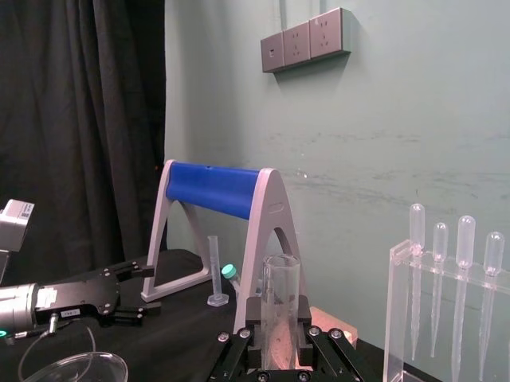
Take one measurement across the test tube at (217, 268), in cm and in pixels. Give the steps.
Actual span: about 11.9 cm
Edge pixels: (217, 244), (217, 306)
Apparent span = 306 - 244 = 62 px
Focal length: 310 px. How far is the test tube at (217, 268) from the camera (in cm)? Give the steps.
Depth = focal length * actual span / apparent span = 310 * 11.9 / 62 = 59.5 cm
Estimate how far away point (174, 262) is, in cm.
80.5
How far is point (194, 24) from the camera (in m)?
1.140
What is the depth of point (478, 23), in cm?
51.6
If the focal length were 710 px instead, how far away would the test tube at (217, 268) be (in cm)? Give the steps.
Depth = focal length * actual span / apparent span = 710 * 11.9 / 62 = 136.3 cm
